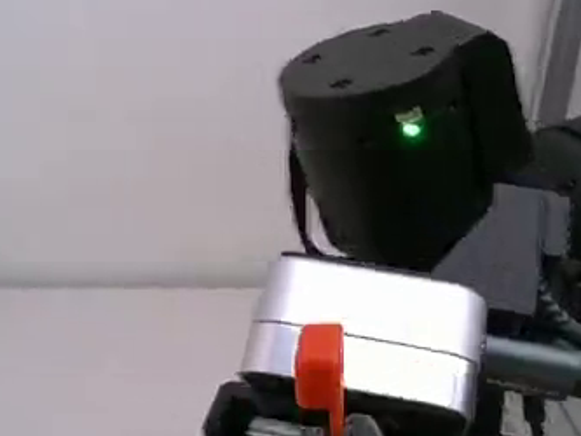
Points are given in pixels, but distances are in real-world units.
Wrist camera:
point-to-point distance the spot at pixel column 224, row 39–the spot at pixel column 205, row 297:
354 mm
depth reading for the spot at pixel column 143, row 372:
811 mm
the spot at pixel column 180, row 234 camera distance:
947 mm
true distance the spot at pixel column 576, row 42 to the spot at pixel column 143, row 372:
670 mm
depth of the spot at pixel column 433, row 222:
213 mm
the spot at pixel column 576, row 42 observed depth:
839 mm
